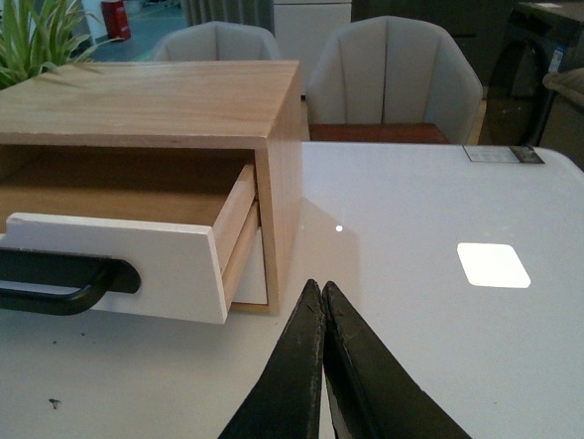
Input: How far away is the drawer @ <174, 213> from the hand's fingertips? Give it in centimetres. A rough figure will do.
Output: It's 30 cm.
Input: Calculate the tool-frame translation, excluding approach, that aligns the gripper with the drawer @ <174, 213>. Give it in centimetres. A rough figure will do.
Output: You'd move 12 cm to the left and 13 cm down.
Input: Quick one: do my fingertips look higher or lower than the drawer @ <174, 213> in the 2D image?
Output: The fingertips are lower in the 2D image.
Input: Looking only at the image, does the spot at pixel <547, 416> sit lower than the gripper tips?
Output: Yes.
